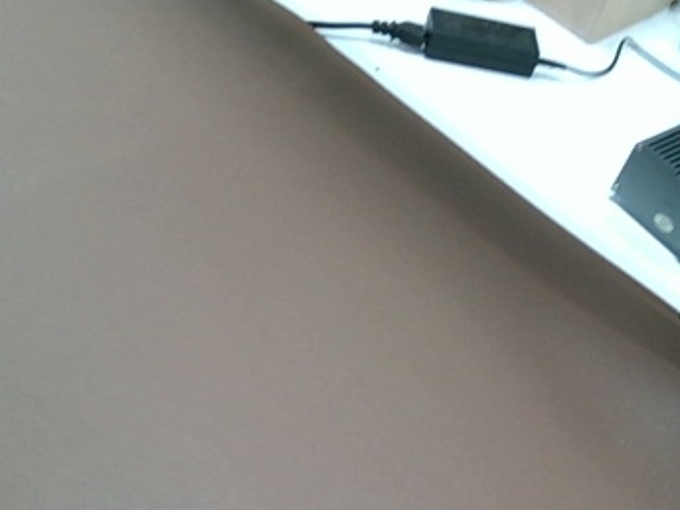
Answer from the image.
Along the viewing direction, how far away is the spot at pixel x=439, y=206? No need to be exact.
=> By my estimate, the spot at pixel x=439, y=206 is 57 cm from the camera.
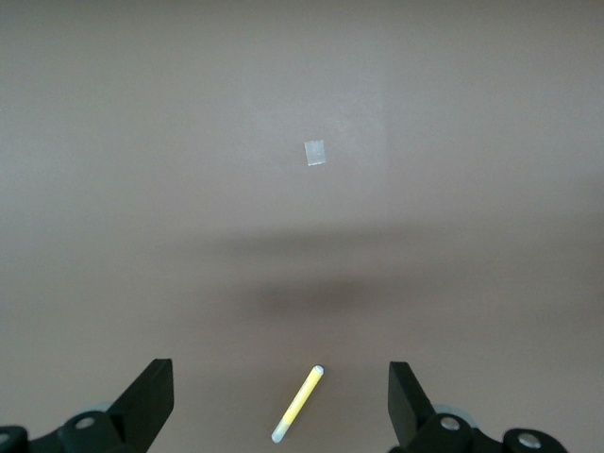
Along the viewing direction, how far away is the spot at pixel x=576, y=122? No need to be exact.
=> By my estimate, the spot at pixel x=576, y=122 is 45 cm from the camera.
